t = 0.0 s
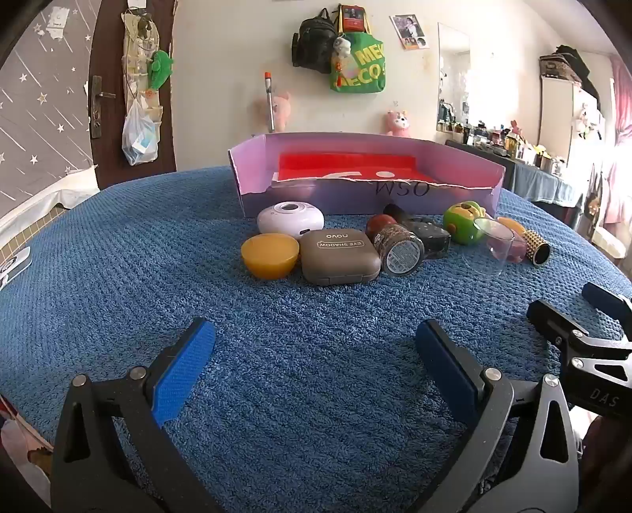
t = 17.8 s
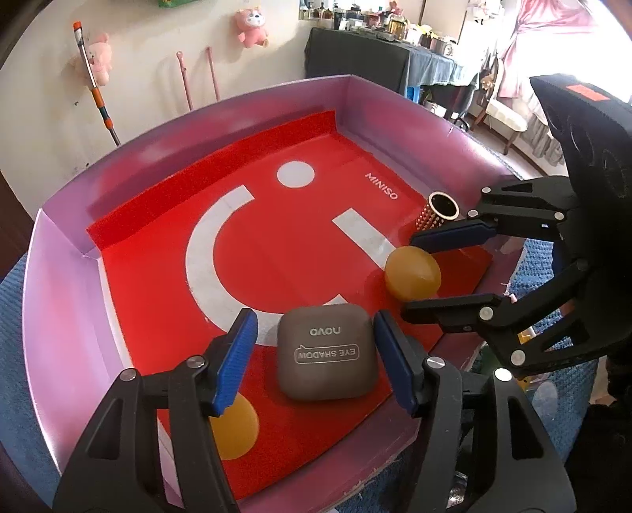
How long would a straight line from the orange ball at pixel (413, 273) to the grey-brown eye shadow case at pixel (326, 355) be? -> 3 in
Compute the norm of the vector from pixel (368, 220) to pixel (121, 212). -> 8 in
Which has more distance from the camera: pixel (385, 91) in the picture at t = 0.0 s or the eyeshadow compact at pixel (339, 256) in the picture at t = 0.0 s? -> Pixel (385, 91) in the picture at t = 0.0 s
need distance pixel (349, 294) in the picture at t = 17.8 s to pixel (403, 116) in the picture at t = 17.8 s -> 7 in
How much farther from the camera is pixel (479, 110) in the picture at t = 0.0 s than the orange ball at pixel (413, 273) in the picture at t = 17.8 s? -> 46 in
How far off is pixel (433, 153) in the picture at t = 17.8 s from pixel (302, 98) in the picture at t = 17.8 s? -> 5 in
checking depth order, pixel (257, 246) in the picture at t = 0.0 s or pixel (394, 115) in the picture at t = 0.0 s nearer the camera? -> Pixel (257, 246) in the picture at t = 0.0 s
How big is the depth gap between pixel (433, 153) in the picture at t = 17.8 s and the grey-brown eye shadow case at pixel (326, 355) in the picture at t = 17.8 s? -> 3 in
